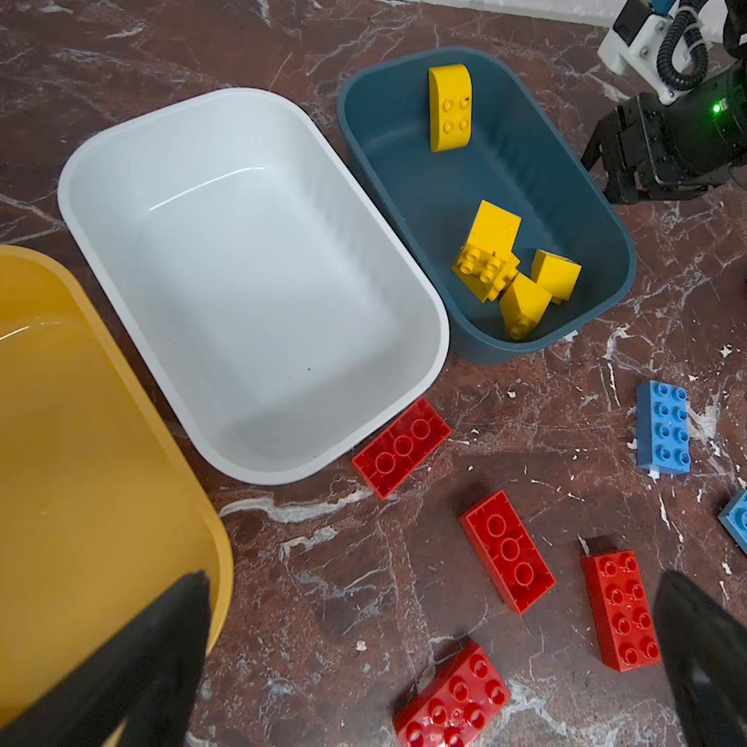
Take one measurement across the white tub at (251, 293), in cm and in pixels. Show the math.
True span ≈ 24.7 cm
Edges: (163, 108), (358, 442)
Span in the image = √((358 − 163)² + (442 − 108)²) = 387 px
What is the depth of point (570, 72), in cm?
50.4
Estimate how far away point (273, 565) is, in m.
0.281
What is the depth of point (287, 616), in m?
0.274
